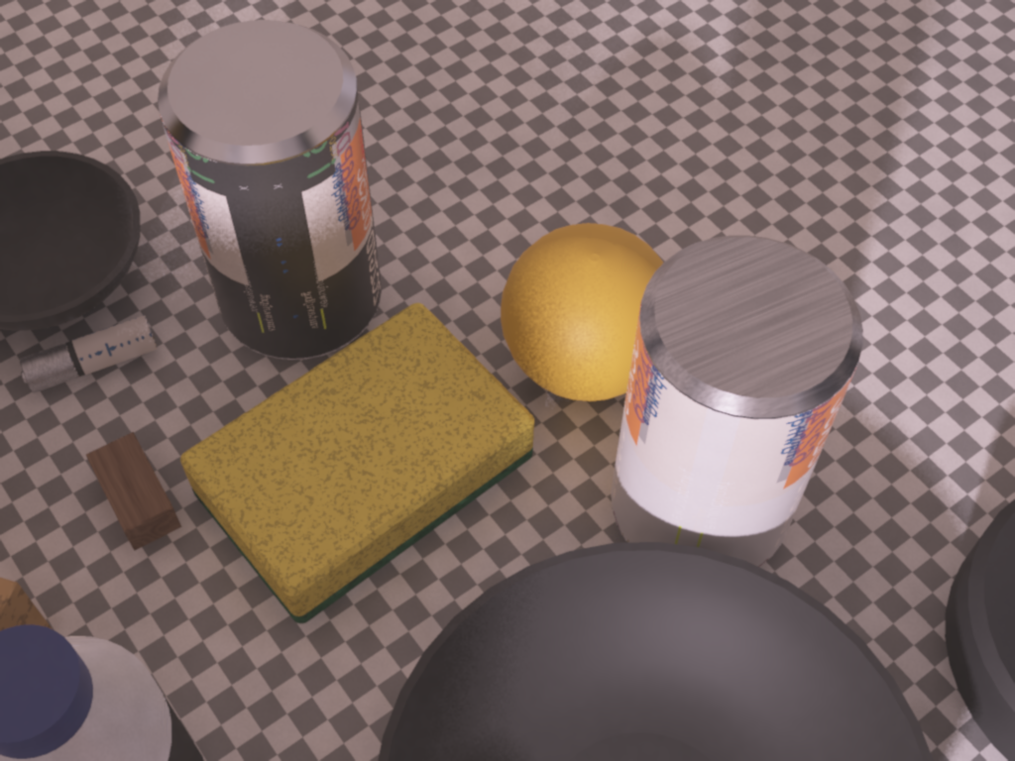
range offset the bowl at (61,237) behind the can at (732,394) (meters):
0.178
range offset the surface at (665,231) behind the surface at (441,687) (meters):
0.142
depth of the block at (134,490) (meters):
0.472
